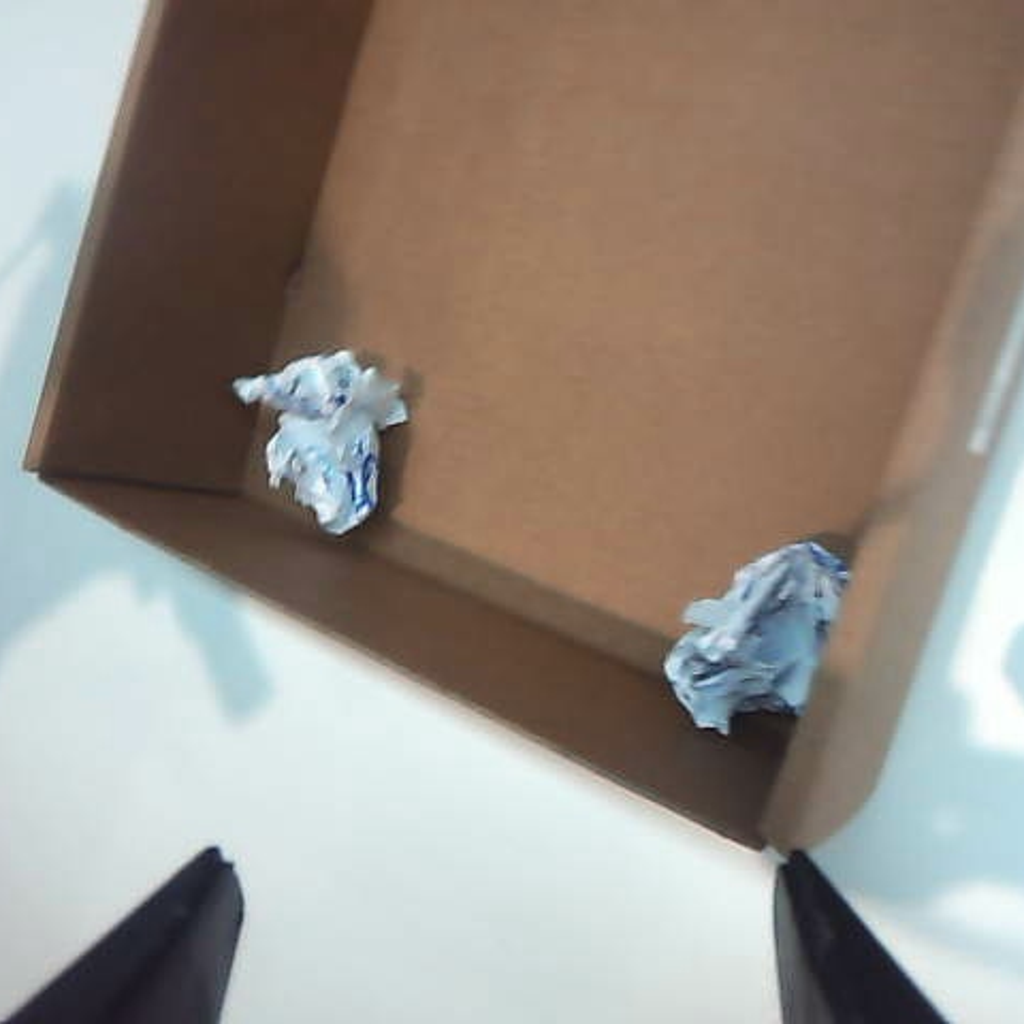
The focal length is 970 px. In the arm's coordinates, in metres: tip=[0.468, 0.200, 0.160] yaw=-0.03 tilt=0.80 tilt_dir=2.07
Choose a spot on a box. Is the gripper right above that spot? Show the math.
Box: at (688, 265)
Spot straight below the gripper: (747, 789)
Gap right in the picture: about -0.031 m
Gap up in the picture: about 0.107 m
Picture right, in the arm's axes = (cos(yaw), sin(yaw)) = (cos(-0.03), sin(-0.03)) = (1.000, -0.030)
Picture up, in the arm's axes = (-sin(yaw), cos(yaw)) = (0.030, 1.000)
Move = gap right * picture right + gap up * picture up = -0.031 * (1.000, -0.030) + 0.107 * (0.030, 1.000) = (-0.028, 0.108) m
New position = tip + move = (0.468, 0.200) + (-0.028, 0.108) = (0.440, 0.308) m
Length of the move = sqrt((-0.028)^2 + 0.108^2) = 0.112 m
Lined up (within 0.02 m)? 0.112 >= 0.02, so no
